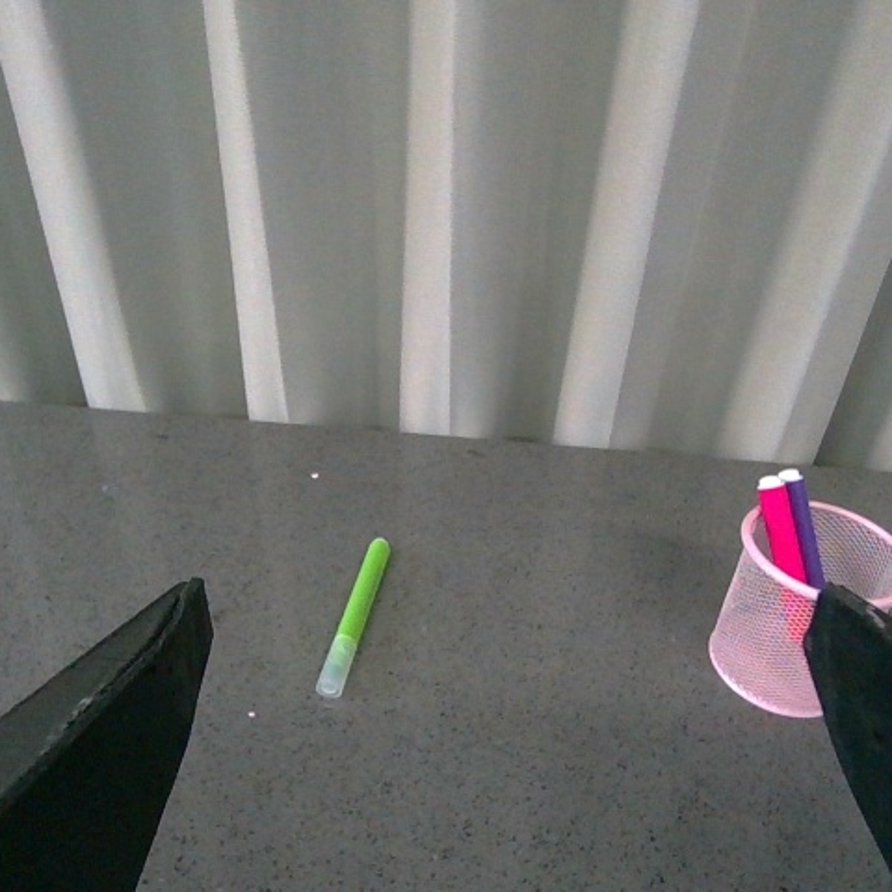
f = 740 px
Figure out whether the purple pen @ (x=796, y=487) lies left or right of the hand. right
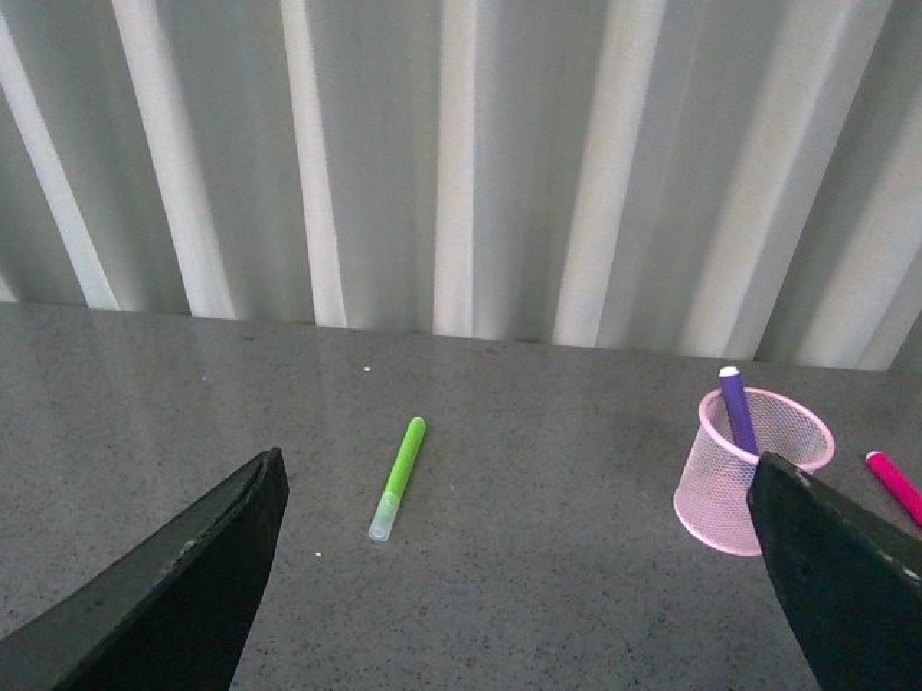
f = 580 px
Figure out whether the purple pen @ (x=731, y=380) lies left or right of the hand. right
